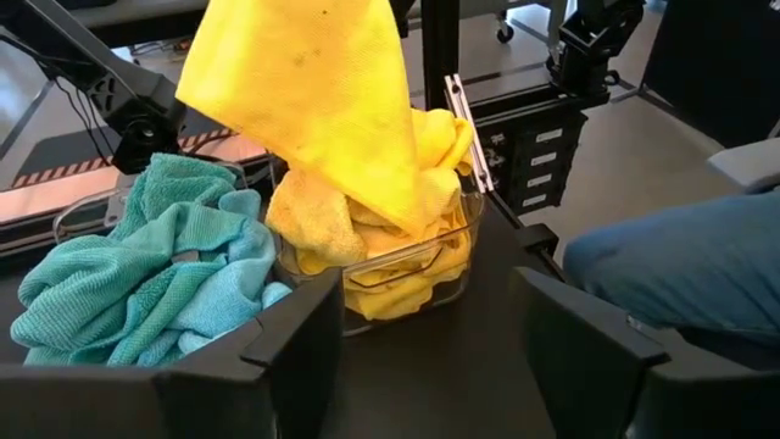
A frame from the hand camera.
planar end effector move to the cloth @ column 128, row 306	17.6 cm to the left, then 7.7 cm down
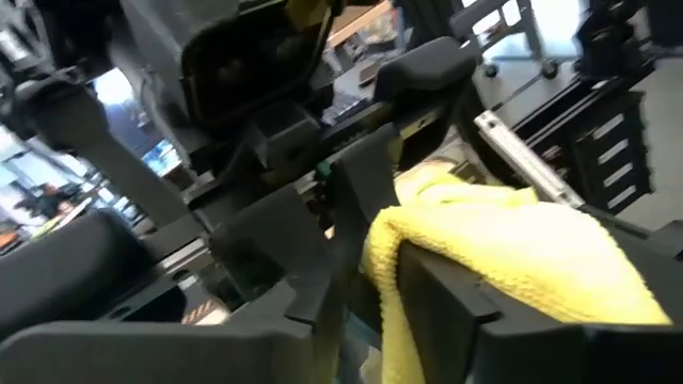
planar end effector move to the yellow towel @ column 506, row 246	2.5 cm to the right, then 1.9 cm up
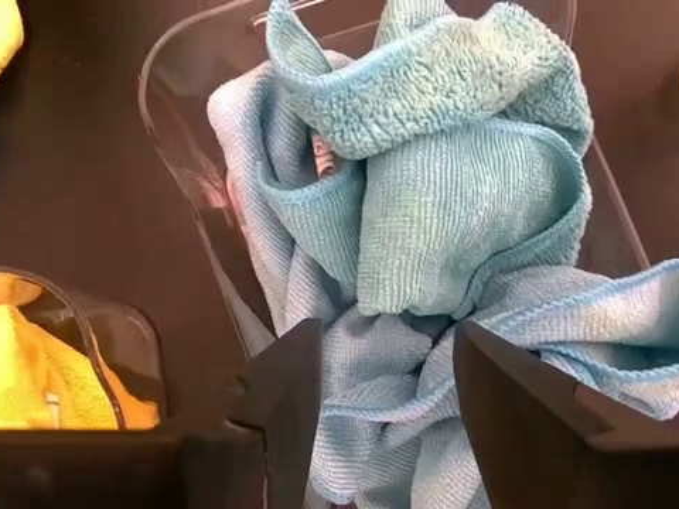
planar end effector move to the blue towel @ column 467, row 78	2.5 cm to the right, then 5.8 cm up
